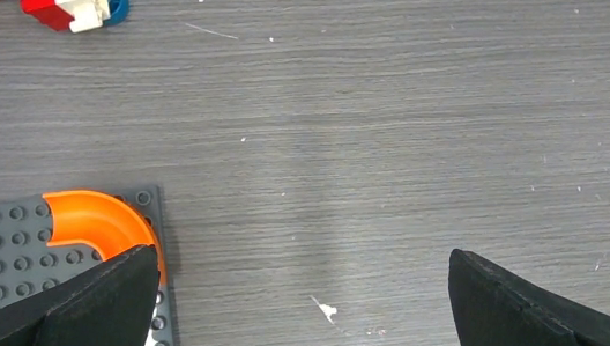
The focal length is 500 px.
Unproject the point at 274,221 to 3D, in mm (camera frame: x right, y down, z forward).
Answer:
(-20, 33, 334)

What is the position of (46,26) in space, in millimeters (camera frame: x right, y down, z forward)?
(-175, -99, 343)

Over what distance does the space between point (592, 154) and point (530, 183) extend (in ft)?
0.17

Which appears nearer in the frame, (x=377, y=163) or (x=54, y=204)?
(x=54, y=204)

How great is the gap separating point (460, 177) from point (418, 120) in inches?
1.91

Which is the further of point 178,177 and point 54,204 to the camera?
point 178,177

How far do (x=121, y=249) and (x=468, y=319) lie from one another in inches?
9.15

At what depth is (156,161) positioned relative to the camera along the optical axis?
1.097 ft

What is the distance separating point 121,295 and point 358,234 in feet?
0.76

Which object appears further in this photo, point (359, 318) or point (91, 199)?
point (359, 318)

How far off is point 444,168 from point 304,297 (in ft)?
0.43

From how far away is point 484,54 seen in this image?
35.7 centimetres

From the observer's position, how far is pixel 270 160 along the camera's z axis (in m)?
0.34

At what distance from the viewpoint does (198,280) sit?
1.068ft

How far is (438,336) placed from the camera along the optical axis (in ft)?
1.08

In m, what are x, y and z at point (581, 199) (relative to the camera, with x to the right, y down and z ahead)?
(0.195, 0.019, 0.348)

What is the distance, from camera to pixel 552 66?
1.179ft

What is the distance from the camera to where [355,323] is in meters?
0.33

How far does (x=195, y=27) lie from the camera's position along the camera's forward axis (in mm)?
348

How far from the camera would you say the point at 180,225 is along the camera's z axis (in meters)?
0.33

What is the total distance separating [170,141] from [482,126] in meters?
0.21
